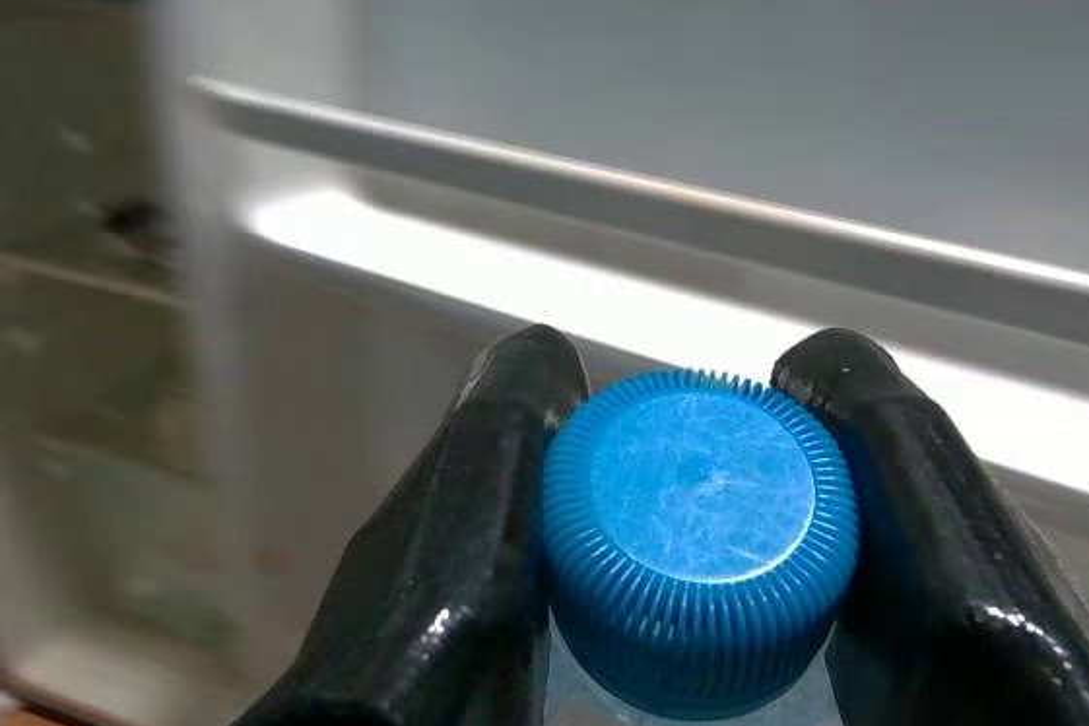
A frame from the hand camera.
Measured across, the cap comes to 27 mm.
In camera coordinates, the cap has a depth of 67 mm.
